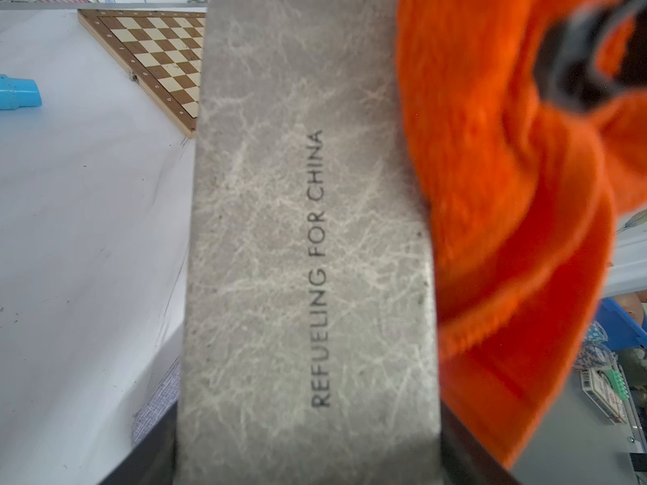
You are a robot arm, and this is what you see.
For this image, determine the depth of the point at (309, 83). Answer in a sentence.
The estimated depth of the point at (309, 83) from the camera is 7.1 centimeters.
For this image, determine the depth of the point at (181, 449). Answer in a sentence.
The estimated depth of the point at (181, 449) from the camera is 6.2 centimeters.
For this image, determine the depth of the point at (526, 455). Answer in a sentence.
The estimated depth of the point at (526, 455) from the camera is 42.5 centimeters.
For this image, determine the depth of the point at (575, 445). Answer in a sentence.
The estimated depth of the point at (575, 445) from the camera is 49.4 centimeters.
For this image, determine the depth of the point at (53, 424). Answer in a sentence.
The estimated depth of the point at (53, 424) from the camera is 19.3 centimeters.
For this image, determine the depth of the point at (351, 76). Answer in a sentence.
The estimated depth of the point at (351, 76) from the camera is 7.3 centimeters.
